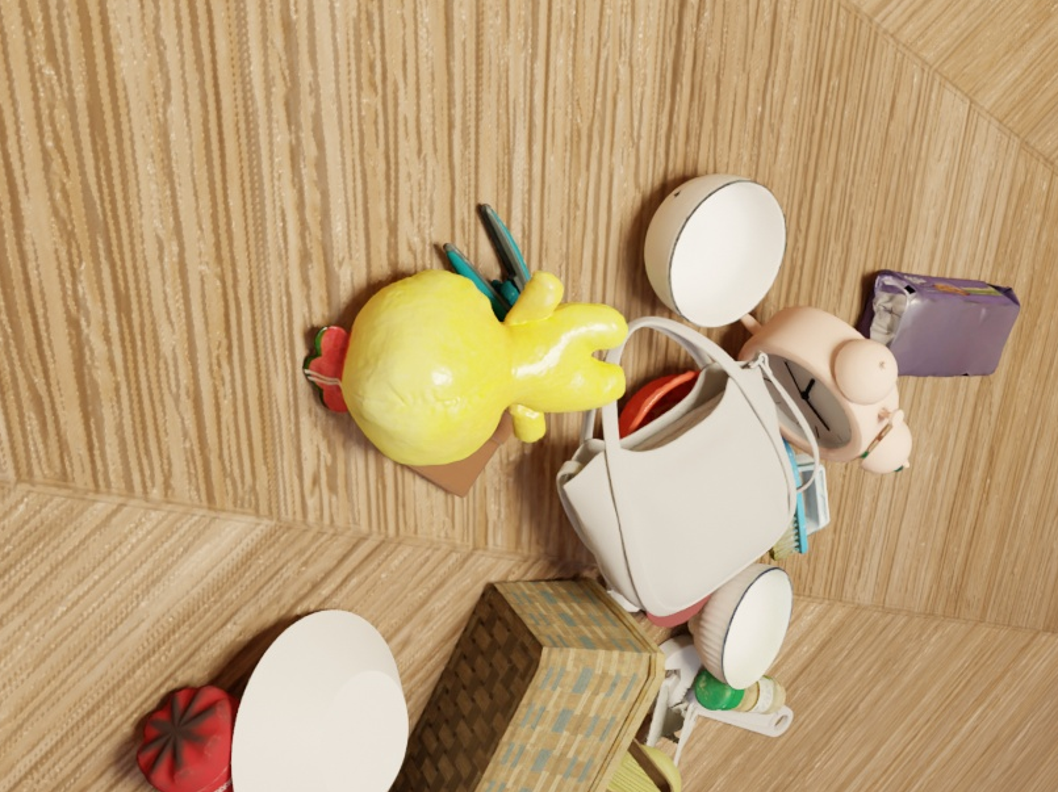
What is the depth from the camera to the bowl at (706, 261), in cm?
90.4
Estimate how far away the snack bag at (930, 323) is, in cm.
114.6
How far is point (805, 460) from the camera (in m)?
1.165
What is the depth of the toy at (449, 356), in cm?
79.3
